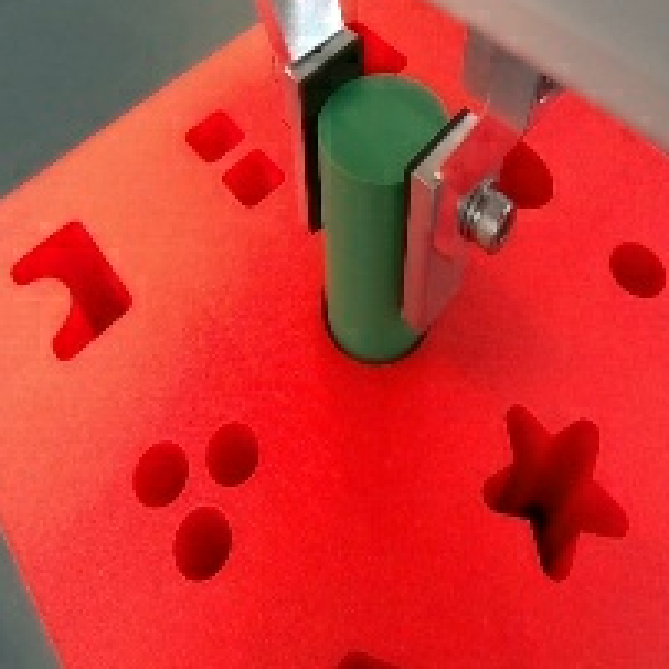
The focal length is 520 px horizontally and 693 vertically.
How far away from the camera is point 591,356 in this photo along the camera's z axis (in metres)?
0.154

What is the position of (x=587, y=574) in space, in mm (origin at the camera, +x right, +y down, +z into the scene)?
(64, 45, 126)

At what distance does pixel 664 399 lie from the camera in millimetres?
147

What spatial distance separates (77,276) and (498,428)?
0.508 feet

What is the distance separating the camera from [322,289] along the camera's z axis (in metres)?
0.168

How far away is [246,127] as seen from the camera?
0.204m

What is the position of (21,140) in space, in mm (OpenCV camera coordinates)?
(-168, -78, 283)

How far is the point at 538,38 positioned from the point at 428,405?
0.091m

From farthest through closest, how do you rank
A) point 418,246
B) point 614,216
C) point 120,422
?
point 614,216
point 120,422
point 418,246

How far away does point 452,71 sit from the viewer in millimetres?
216

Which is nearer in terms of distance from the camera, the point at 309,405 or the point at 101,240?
the point at 309,405

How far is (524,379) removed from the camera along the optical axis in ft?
0.496

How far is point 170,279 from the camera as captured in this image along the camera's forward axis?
172mm

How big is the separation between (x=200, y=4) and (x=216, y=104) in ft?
0.513

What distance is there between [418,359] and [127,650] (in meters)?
0.097

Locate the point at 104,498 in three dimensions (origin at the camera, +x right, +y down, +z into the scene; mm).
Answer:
(-62, 33, 140)

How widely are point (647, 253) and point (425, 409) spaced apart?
0.091 m

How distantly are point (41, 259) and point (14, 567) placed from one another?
8.3cm

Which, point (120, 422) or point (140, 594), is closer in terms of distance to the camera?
point (140, 594)

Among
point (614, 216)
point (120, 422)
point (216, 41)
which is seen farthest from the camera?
point (216, 41)

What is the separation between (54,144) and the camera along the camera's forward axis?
0.281 meters

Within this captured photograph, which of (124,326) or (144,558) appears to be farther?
(124,326)

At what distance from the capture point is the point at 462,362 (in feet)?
0.507
